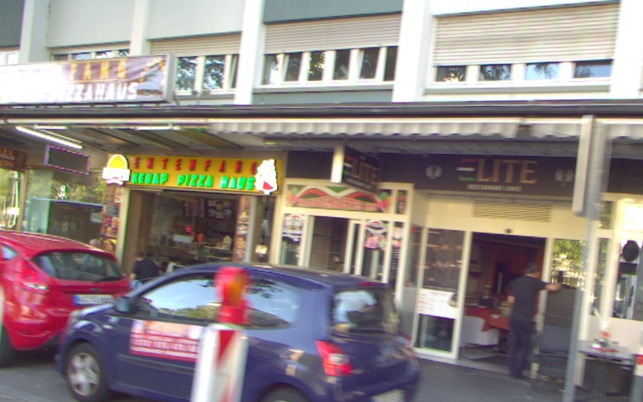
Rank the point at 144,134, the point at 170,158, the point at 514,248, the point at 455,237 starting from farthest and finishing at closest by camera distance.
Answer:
the point at 514,248 > the point at 170,158 > the point at 144,134 > the point at 455,237

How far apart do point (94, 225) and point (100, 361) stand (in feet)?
42.2

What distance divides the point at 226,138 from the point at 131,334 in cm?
709

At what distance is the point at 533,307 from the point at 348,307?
5204mm

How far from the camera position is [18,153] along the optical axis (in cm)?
1730

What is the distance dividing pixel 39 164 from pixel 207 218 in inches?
164

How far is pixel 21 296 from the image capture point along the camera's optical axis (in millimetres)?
7270

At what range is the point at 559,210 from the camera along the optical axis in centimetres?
1039

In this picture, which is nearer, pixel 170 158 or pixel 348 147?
pixel 348 147

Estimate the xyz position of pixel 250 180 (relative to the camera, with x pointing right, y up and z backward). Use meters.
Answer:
(-1.35, 0.37, -13.26)

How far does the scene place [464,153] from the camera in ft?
35.1

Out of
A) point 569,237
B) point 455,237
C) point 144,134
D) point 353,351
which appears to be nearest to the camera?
point 353,351

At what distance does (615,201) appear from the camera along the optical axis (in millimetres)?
9247

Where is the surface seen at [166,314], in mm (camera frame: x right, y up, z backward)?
(-1418, -1023, -6159)

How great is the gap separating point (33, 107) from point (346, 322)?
1116 centimetres

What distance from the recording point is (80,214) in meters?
18.1

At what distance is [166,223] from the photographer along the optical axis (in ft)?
67.0

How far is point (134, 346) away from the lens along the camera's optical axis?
595cm

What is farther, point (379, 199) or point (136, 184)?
point (136, 184)

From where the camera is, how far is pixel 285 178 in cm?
1288

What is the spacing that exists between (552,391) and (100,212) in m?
13.7

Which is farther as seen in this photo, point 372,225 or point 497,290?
point 497,290

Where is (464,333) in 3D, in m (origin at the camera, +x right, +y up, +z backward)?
(2.75, -2.44, -12.10)
